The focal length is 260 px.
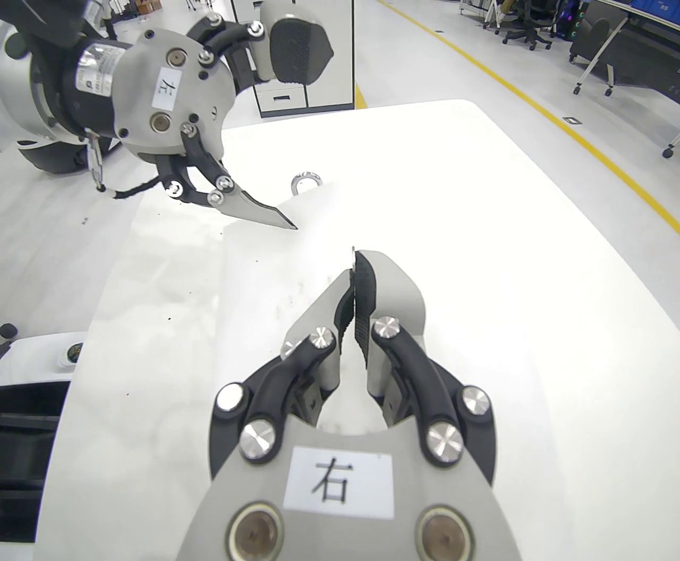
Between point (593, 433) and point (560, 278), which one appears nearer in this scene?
point (593, 433)

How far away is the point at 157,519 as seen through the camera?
6.14 inches

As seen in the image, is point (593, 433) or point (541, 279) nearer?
point (593, 433)

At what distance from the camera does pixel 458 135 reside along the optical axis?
1.408 feet

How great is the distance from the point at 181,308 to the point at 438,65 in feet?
11.329

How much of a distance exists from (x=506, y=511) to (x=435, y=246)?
23.2 cm

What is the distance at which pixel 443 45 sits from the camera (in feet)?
10.273

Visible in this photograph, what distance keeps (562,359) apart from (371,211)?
0.806ft

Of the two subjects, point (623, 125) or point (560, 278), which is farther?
point (623, 125)

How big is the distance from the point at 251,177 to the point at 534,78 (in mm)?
3312

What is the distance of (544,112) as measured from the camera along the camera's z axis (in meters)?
2.030

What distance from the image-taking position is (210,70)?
0.462ft

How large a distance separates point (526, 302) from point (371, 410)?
0.181 metres

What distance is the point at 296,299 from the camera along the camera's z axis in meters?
0.259

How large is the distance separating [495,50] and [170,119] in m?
4.227

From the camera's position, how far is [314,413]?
87mm

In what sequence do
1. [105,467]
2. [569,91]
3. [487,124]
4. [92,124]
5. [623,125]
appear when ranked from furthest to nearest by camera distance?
[569,91] > [623,125] > [487,124] > [105,467] > [92,124]

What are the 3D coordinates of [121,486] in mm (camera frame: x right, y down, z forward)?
(-178, 174, 168)

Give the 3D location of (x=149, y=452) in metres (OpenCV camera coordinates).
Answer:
(-0.162, 0.153, 0.182)

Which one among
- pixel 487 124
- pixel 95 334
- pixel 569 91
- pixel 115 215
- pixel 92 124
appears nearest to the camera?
pixel 92 124

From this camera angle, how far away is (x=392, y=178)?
371 mm

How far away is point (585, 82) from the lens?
2.392m

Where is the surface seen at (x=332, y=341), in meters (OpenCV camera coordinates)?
(-0.006, 0.027, 0.086)
